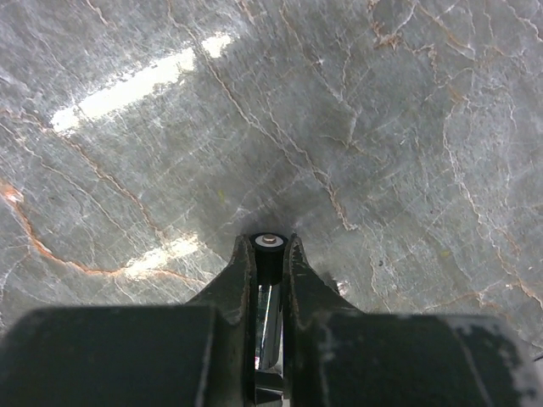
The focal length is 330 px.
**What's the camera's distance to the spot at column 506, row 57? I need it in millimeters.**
The distance between the lens and the spot at column 506, row 57 is 137 mm.

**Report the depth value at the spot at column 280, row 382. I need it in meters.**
The spot at column 280, row 382 has a depth from the camera of 0.177 m.

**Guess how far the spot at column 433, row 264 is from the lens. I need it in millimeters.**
In camera coordinates, the spot at column 433, row 264 has a depth of 170 mm.

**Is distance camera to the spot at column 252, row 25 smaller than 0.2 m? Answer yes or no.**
yes

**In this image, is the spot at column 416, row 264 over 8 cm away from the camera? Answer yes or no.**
yes

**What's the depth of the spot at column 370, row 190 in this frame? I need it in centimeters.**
In camera coordinates, the spot at column 370, row 190 has a depth of 15.1 cm.

